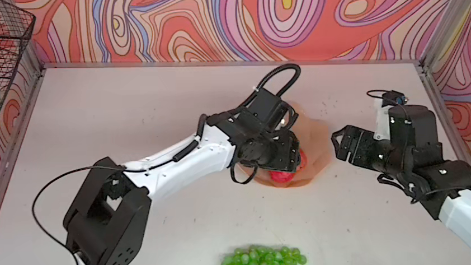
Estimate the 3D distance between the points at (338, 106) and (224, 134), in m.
0.60
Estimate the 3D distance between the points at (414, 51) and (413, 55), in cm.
1.9
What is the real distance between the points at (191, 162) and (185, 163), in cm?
1.1
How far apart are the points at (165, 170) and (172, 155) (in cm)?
3.0
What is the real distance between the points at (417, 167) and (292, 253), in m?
0.36
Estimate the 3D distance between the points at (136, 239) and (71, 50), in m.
0.86
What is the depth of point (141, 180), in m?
0.52
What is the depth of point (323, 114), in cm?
112.6
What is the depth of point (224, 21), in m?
1.18
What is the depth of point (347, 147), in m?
0.75
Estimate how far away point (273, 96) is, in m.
0.71
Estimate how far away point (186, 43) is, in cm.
122.7
